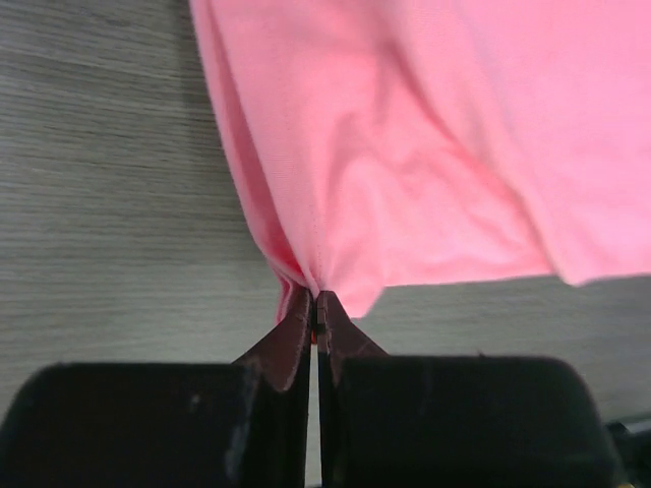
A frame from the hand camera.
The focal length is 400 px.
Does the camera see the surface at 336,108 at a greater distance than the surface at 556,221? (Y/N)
N
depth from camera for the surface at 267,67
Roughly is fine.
approximately 14 cm
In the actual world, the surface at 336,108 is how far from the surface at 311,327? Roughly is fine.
approximately 9 cm
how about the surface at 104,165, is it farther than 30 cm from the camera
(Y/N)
N
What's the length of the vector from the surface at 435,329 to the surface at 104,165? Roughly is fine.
approximately 19 cm
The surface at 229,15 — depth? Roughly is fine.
approximately 13 cm
